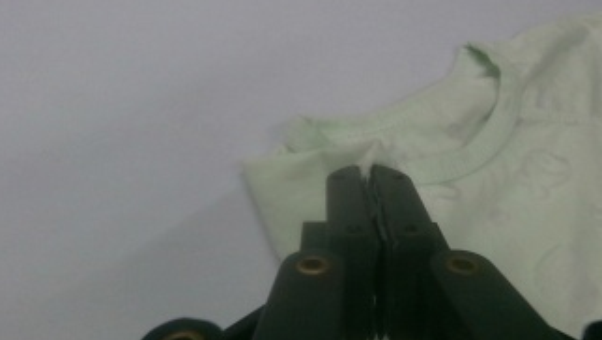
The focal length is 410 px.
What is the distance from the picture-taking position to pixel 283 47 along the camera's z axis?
0.618 ft

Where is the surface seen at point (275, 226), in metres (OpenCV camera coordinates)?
(-0.008, 0.019, 0.133)

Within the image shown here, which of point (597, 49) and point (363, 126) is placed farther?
point (597, 49)

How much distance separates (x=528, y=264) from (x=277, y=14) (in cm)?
15.7

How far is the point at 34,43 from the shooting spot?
17.1 centimetres

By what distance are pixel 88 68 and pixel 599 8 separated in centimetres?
29.1

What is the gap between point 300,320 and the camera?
0.058 metres

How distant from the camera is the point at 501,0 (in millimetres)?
235

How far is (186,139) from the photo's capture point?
154 millimetres

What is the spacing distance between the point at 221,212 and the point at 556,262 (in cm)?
11.9

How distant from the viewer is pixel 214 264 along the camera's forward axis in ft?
0.422

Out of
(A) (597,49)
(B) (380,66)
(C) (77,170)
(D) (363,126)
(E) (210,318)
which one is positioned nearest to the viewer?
(E) (210,318)

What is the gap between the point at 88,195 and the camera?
137 millimetres

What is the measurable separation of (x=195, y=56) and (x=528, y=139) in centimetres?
14.9

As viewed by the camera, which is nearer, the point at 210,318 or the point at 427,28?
the point at 210,318

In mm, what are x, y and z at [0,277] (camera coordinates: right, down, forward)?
(-85, 31, 120)

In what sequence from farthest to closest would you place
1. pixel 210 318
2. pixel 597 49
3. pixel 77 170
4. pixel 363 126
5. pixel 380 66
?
pixel 597 49
pixel 380 66
pixel 363 126
pixel 77 170
pixel 210 318

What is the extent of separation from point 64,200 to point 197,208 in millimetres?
42

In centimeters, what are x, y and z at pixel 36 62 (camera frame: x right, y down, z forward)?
(-10.4, -4.2, 16.6)

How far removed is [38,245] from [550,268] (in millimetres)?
167

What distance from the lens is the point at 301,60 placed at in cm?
18.5

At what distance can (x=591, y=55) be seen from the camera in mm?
216

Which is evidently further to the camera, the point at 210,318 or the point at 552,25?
the point at 552,25
